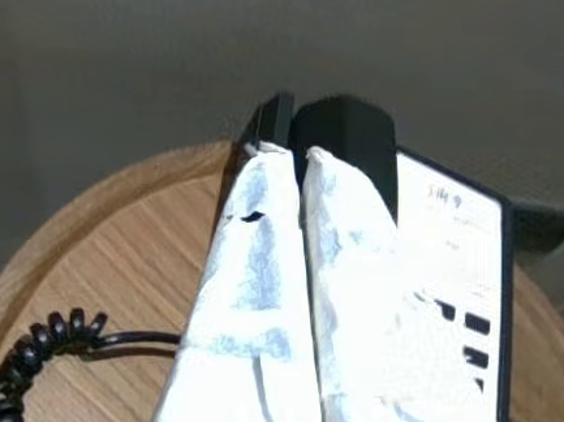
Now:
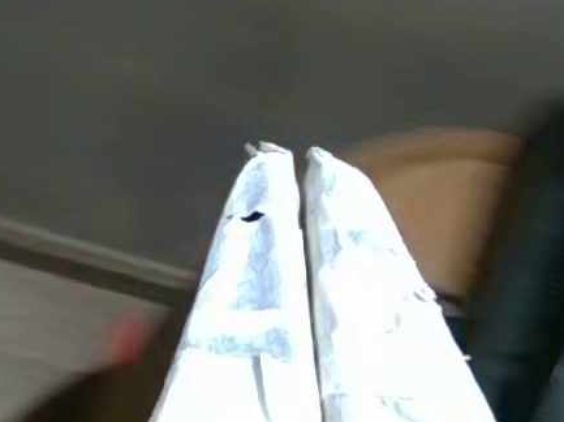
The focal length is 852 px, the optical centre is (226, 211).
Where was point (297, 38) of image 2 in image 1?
[18, 70]
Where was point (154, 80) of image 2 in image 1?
out of view
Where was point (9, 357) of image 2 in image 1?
out of view
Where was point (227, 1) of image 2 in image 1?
out of view
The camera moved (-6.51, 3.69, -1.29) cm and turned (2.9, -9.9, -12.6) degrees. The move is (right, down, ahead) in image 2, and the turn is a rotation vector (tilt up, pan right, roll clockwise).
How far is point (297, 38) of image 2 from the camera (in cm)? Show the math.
Same point in image 1: (18, 70)
Lens distortion: small
Corrected for the turn = (18, 70) rotated by (-2.9, 9.9, 12.6) degrees = (199, 92)
Shift in x = 199 − 297 = -98 px
Pixels from centre = 199 − 226 = -27 px
Depth = (focal length × move right − pixels from centre × move ahead) / shift = (852 × (-6.51) − (-27) × (-1.29)) / (-98) = (-5546.52 − 34.83) / (-98) = -5581.35 / (-98) = 57.0 cm
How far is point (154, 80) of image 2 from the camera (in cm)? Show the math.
Same point in image 1: out of view, so can't triangulate
Estimated depth ≈ 62.6 cm
